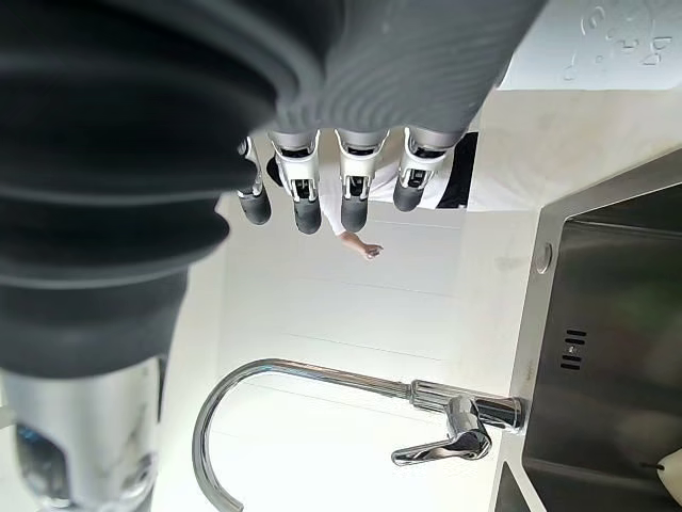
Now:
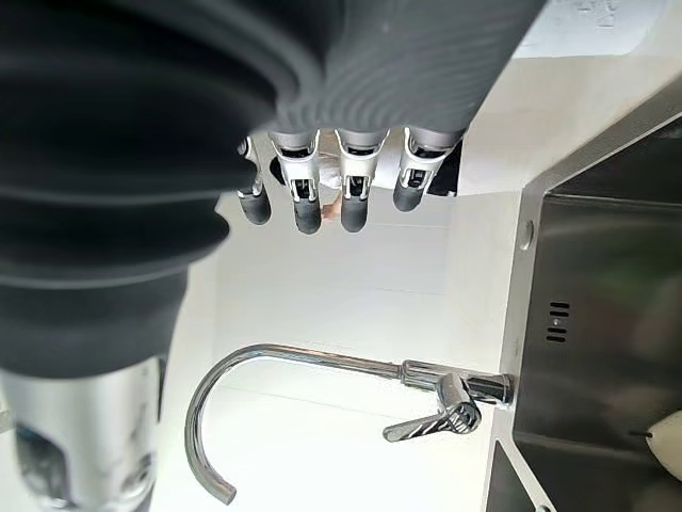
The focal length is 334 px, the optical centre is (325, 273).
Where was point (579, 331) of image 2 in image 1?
[594, 359]
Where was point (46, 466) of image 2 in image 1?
on the gripper
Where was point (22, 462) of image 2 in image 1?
on the gripper
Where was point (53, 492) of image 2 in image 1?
on the gripper
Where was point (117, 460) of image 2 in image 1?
on the gripper
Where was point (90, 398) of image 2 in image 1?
on the gripper
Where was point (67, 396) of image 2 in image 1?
on the gripper
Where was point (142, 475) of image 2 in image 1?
on the gripper
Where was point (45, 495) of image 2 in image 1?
on the gripper
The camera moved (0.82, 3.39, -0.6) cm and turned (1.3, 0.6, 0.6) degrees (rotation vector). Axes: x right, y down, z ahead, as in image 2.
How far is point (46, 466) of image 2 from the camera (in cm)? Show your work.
Same point in image 1: it moves with the camera, so can't triangulate
Depth by eye ~ 6.1 cm
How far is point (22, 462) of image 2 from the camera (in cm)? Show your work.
Same point in image 1: it moves with the camera, so can't triangulate
Depth by eye ~ 6.1 cm
